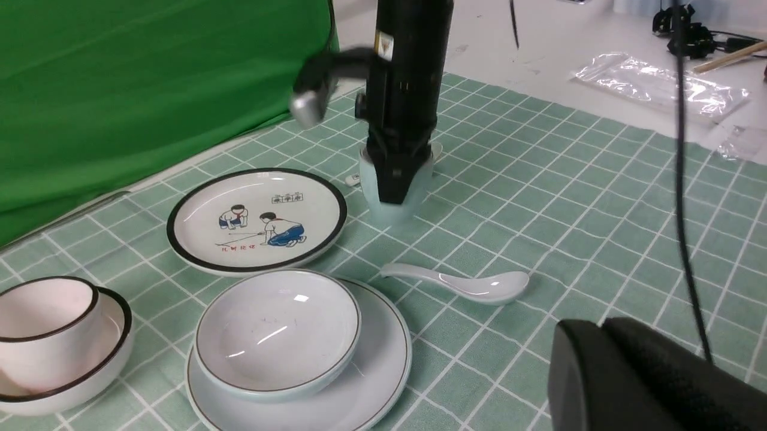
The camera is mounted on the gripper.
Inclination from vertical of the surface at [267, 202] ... 89°
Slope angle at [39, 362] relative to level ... 89°
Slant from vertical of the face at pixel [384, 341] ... 71°
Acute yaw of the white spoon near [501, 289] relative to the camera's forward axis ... 77°
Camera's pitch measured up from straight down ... 54°
